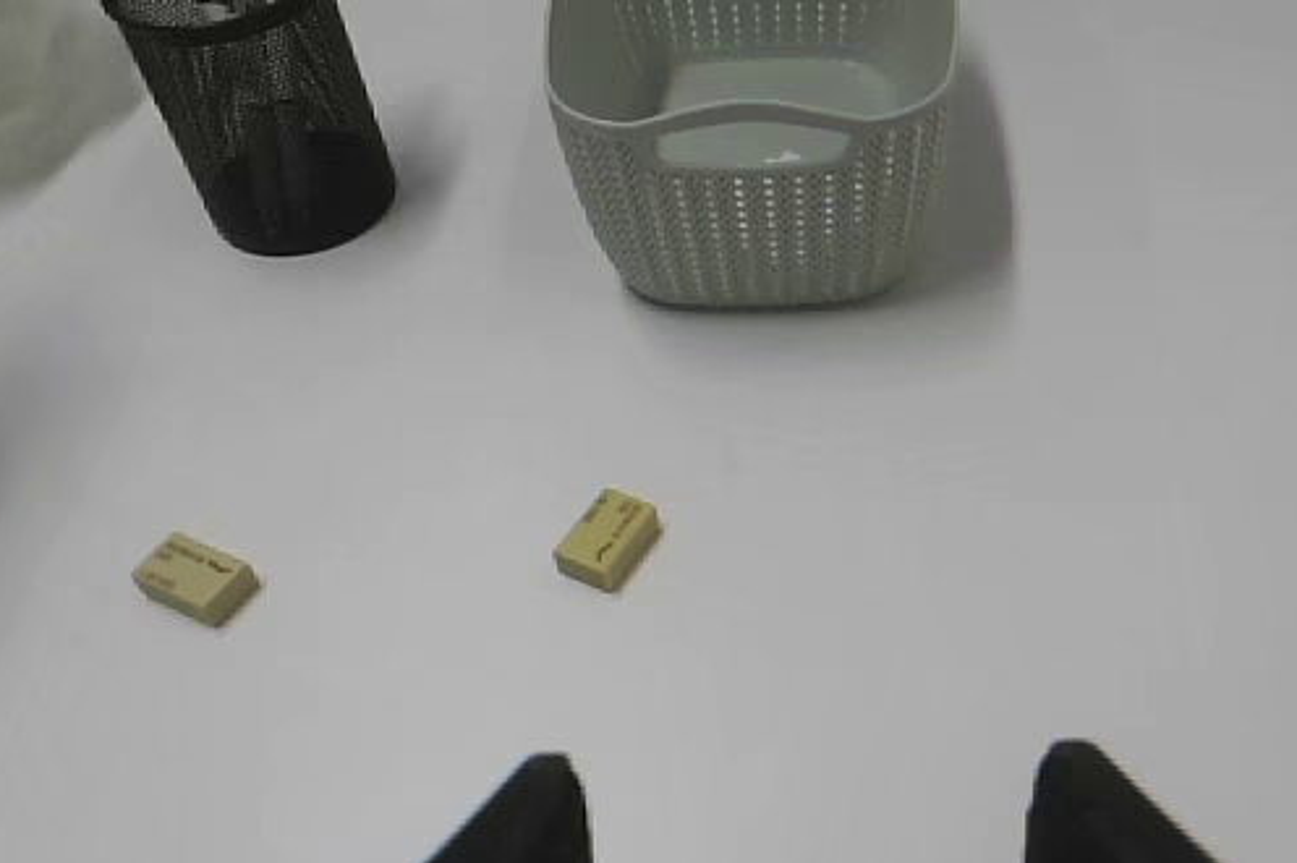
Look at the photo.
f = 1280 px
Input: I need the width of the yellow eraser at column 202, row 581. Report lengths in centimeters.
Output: 2.2 centimeters
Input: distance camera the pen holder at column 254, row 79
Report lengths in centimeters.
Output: 47.0 centimeters
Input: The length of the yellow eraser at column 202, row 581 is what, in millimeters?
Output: 35 millimeters
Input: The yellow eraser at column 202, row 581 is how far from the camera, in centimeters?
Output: 40.5 centimeters
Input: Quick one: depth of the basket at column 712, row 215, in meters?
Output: 0.445 meters
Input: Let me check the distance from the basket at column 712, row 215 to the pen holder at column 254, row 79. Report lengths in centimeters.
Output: 17.9 centimeters
